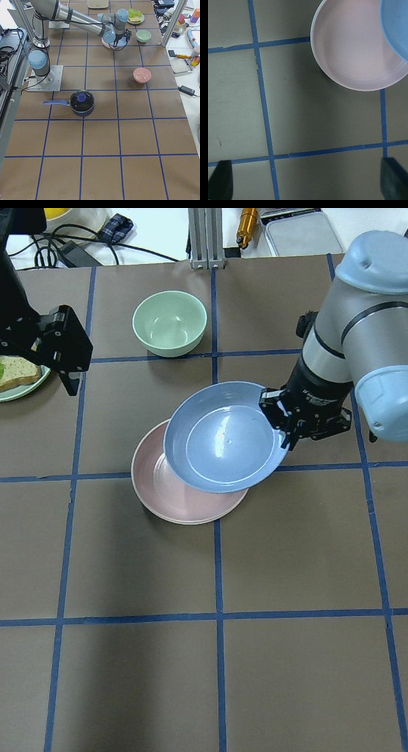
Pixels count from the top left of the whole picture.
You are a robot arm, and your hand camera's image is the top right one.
(1) What's the distance from the claw tips to the pink plate located at column 353, row 39 (millimeters)?
Solution: 354 millimetres.
